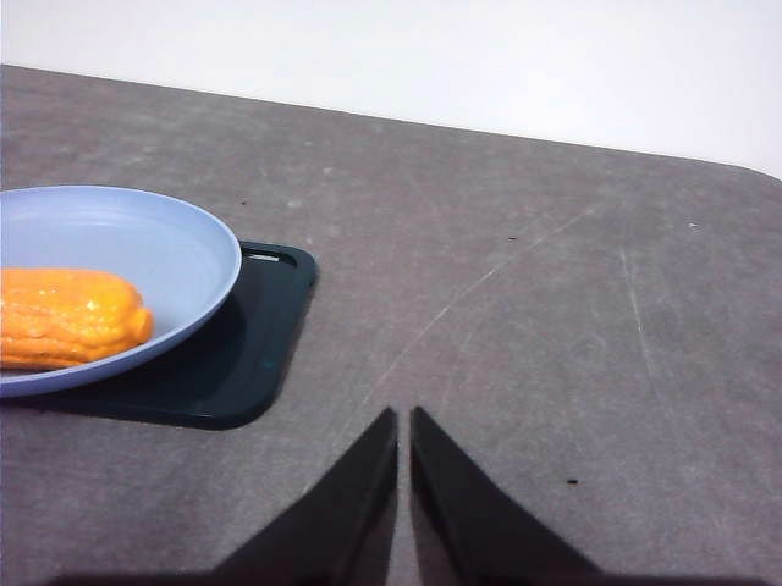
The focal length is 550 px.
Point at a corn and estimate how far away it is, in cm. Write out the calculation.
Pixel: (67, 318)
Edges: (77, 269), (77, 365)
Size in the image = 365 - 269 = 96 px
True size ≈ 4.6 cm
Depth = focal length · true size / size in the image = 550 · 4.6 / 96 = 26.4 cm
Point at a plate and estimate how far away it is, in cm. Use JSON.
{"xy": [147, 244], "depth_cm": 36.9}
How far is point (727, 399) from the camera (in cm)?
32.9
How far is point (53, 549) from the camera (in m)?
0.204
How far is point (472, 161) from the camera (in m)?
0.609
